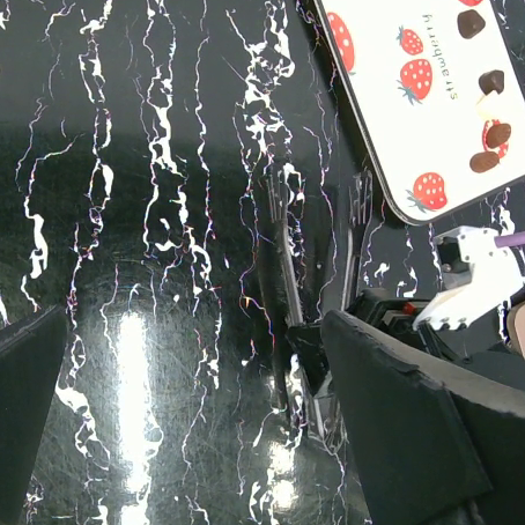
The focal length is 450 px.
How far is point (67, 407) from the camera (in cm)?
37.0
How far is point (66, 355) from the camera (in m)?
0.373
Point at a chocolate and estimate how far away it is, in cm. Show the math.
Pixel: (482, 162)
Edges: (471, 166), (498, 157)
Size in the image = √((498 − 471)² + (166 − 157)²) = 28 px
True size ≈ 3.3 cm
Depth = focal length × true size / size in the image = 450 × 3.3 / 28 = 53.0 cm
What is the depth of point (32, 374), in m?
0.121
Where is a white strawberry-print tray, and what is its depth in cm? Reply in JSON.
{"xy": [415, 46], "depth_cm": 52.9}
